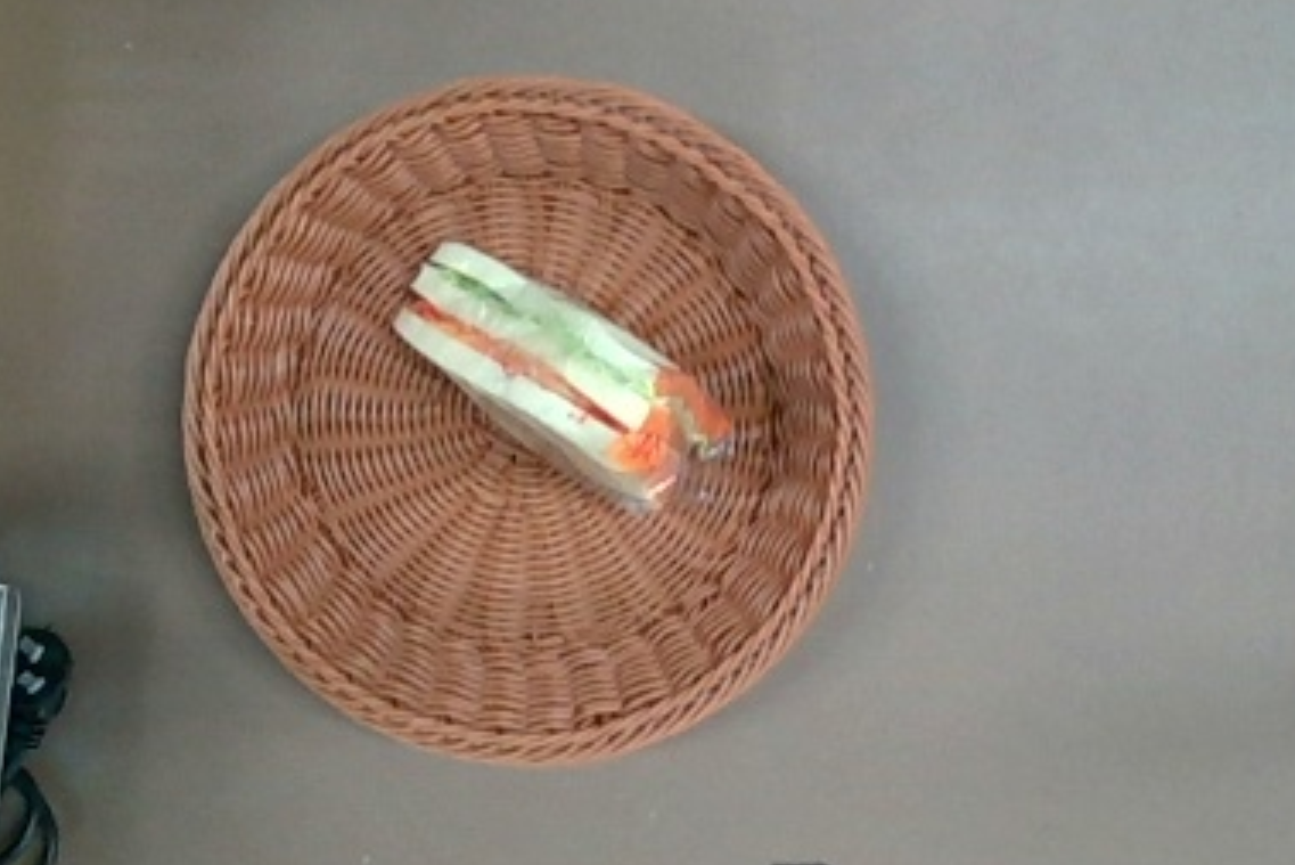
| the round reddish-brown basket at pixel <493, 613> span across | 11.4in |
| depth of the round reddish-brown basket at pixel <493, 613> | 24.2in |
